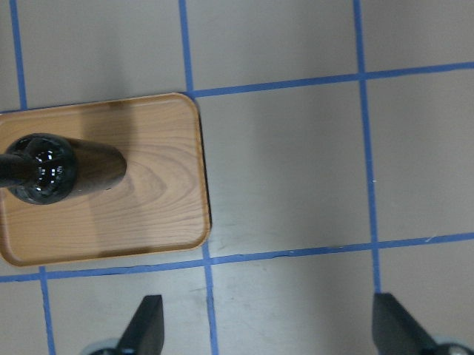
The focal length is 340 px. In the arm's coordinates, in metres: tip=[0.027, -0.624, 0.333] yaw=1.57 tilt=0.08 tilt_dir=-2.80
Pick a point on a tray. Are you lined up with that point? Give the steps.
Tray: at (149, 215)
Going straight down, the gripper lands at: (254, 210)
Error right in the picture ~ -0.151 m
Error up in the picture ~ -0.005 m
Picture right, in the arm's axes = (cos(yaw), sin(yaw)) = (cos(1.57), sin(1.57)) = (0.001, 1.000)
Picture up, in the arm's axes = (-sin(yaw), cos(yaw)) = (-1.000, 0.001)
Move = error right * picture right + error up * picture up = -0.151 * (0.001, 1.000) + (-0.005) * (-1.000, 0.001) = (0.005, -0.151) m
Target = tip + move = (0.027, -0.624) + (0.005, -0.151) = (0.032, -0.775) m
Length of the move = sqrt(0.005**2 + (-0.151)**2) = 0.151 m
Lined up (within 0.02 m)? 0.151 >= 0.02, so no
